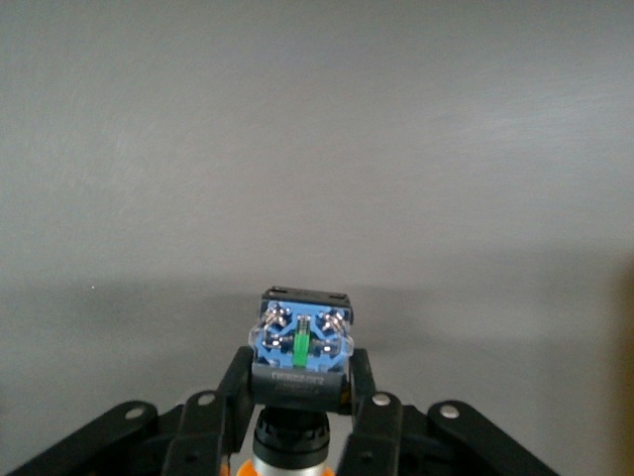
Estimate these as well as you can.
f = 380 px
Prompt: Distance of the green button at column 299, row 358 from camera < 320mm? Answer in JSON.
Response: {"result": true}

Prompt: Is pixel column 420, row 401 less than 300mm out from the lens? Answer in JSON.
Response: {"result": true}

Prompt: Is pixel column 77, row 268 nearer than 500mm to the camera or not? Answer in JSON.
Response: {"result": true}

Prompt: What's the camera's distance to pixel column 493, row 218 in mm? Answer in JSON.
Response: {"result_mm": 217}

Prompt: Next, the distance between the green button at column 299, row 358 and pixel column 68, row 285. Report lengths in mm. Answer in JSON.
Response: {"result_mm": 174}

Prompt: How far back from the lens is pixel column 50, row 285 in mm? Answer in JSON.
Response: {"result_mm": 229}

Prompt: how far away is pixel column 68, row 285 from the camera in this shot
Report lengths in mm. Answer in JSON.
Response: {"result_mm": 229}

